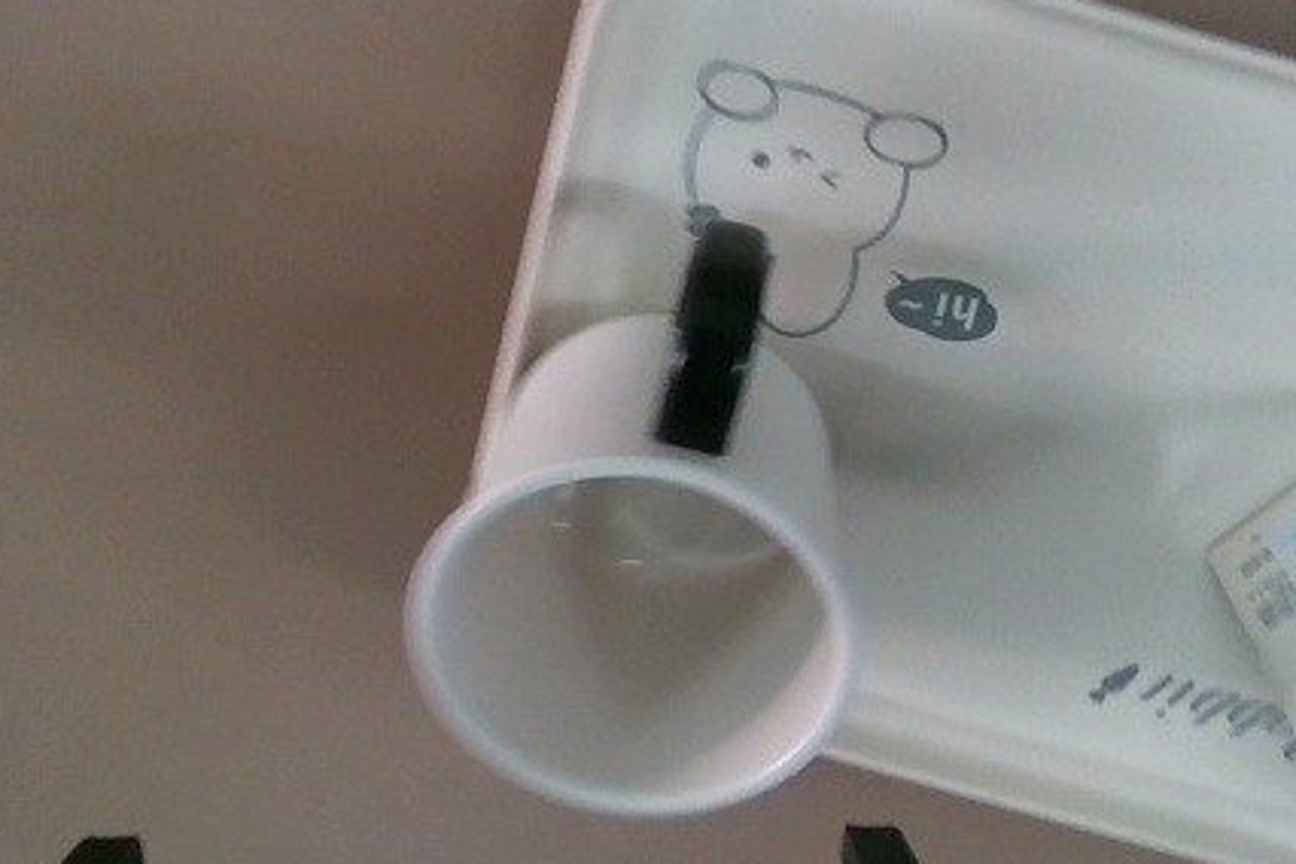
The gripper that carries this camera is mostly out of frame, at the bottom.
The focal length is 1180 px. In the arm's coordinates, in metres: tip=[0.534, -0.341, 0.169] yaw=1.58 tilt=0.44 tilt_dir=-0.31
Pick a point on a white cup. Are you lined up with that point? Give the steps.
White cup: pixel (631, 628)
Spot straight below the gripper: (620, 366)
Error right in the picture ~ 0.004 m
Error up in the picture ~ -0.076 m
Picture right, in the arm's axes = (cos(yaw), sin(yaw)) = (cos(1.58), sin(1.58)) = (-0.009, 1.000)
Picture up, in the arm's axes = (-sin(yaw), cos(yaw)) = (-1.000, -0.009)
Move = error right * picture right + error up * picture up = 0.004 * (-0.009, 1.000) + (-0.076) * (-1.000, -0.009) = (0.076, 0.005) m
Target = tip + move = (0.534, -0.341) + (0.076, 0.005) = (0.610, -0.336) m
Distance to move = sqrt(0.076**2 + 0.005**2) = 0.076 m
Lined up (within 0.02 m)? 0.076 >= 0.02, so no
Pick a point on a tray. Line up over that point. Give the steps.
Tray: pixel (1108, 263)
Spot straight below the gripper: (620, 366)
Error right in the picture ~ 0.116 m
Error up in the picture ~ 0.026 m
Picture right, in the arm's axes = (cos(yaw), sin(yaw)) = (cos(1.58), sin(1.58)) = (-0.009, 1.000)
Picture up, in the arm's axes = (-sin(yaw), cos(yaw)) = (-1.000, -0.009)
Move = error right * picture right + error up * picture up = 0.116 * (-0.009, 1.000) + 0.026 * (-1.000, -0.009) = (-0.027, 0.116) m
Target = tip + move = (0.534, -0.341) + (-0.027, 0.116) = (0.507, -0.225) m
Distance to move = sqrt((-0.027)**2 + 0.116**2) = 0.119 m
Lined up before moving (within 0.02 m)? 0.119 >= 0.02, so no
